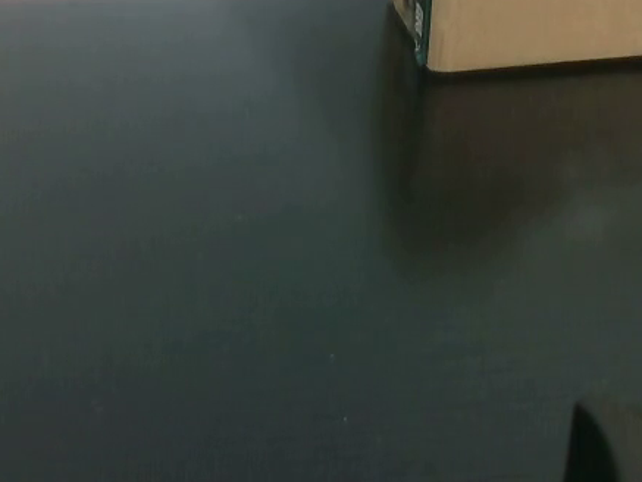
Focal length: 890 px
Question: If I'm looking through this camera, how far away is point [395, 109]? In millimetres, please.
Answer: The camera is 450 millimetres from point [395, 109].

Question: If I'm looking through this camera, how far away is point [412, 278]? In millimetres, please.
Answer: The camera is 346 millimetres from point [412, 278].

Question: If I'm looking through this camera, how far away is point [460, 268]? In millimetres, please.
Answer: The camera is 352 millimetres from point [460, 268].

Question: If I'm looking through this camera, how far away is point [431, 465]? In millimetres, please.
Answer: The camera is 276 millimetres from point [431, 465].

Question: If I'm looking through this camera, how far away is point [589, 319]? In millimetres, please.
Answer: The camera is 330 millimetres from point [589, 319].

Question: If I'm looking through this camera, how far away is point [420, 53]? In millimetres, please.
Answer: The camera is 482 millimetres from point [420, 53].

